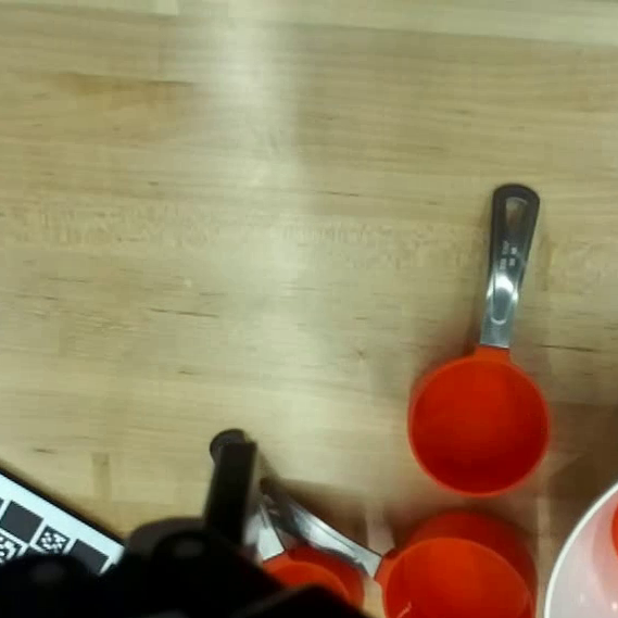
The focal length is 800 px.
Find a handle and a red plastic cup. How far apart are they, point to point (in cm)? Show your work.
Handle: pixel (513, 199), depth ≈ 34.6 cm
Red plastic cup: pixel (479, 411), depth ≈ 35.9 cm
Difference across the image ≈ 9.3 cm
Depth difference = 35.9 − 34.6 = 1.3 cm
Distance = √(difference across the image² + depth difference²) = √(9.3² + 1.3²) = 9.4 cm
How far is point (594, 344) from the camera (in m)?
0.368
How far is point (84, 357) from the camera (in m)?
0.393
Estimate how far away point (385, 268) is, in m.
0.364
